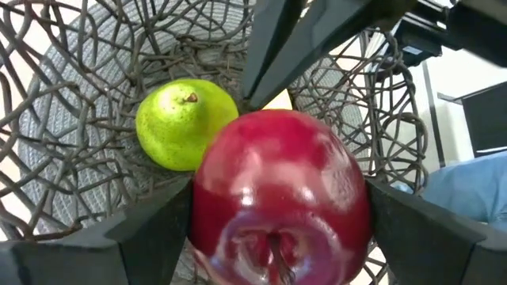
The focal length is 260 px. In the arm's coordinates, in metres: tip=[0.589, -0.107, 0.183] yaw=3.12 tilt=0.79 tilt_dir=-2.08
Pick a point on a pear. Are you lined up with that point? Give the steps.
Pear: pixel (185, 123)
Spot straight below the gripper: (279, 190)
Offset right in the picture ~ -0.033 m
Offset up in the picture ~ 0.050 m
Picture right, in the arm's axes = (cos(yaw), sin(yaw)) = (cos(3.12), sin(3.12)) = (-1.000, 0.022)
Picture up, in the arm's axes = (-sin(yaw), cos(yaw)) = (-0.022, -1.000)
Move = offset right * picture right + offset up * picture up = -0.033 * (-1.000, 0.022) + 0.050 * (-0.022, -1.000) = (0.032, -0.051) m
Target = tip + move = (0.589, -0.107) + (0.032, -0.051) = (0.621, -0.158) m
Distance to move = sqrt(0.032**2 + (-0.051)**2) = 0.060 m
Lined up (within 0.02 m)? 0.060 >= 0.02, so no
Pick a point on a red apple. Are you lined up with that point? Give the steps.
Red apple: pixel (280, 197)
Spot straight below the gripper: (279, 190)
Offset right in the picture ~ -0.015 m
Offset up in the picture ~ -0.007 m
Picture right, in the arm's axes = (cos(yaw), sin(yaw)) = (cos(3.12), sin(3.12)) = (-1.000, 0.022)
Picture up, in the arm's axes = (-sin(yaw), cos(yaw)) = (-0.022, -1.000)
Move = offset right * picture right + offset up * picture up = -0.015 * (-1.000, 0.022) + (-0.007) * (-0.022, -1.000) = (0.015, 0.007) m
Target = tip + move = (0.589, -0.107) + (0.015, 0.007) = (0.604, -0.100) m
Distance to move = sqrt(0.015**2 + 0.007**2) = 0.017 m
Lined up (within 0.02 m)? 0.017 < 0.02, so yes
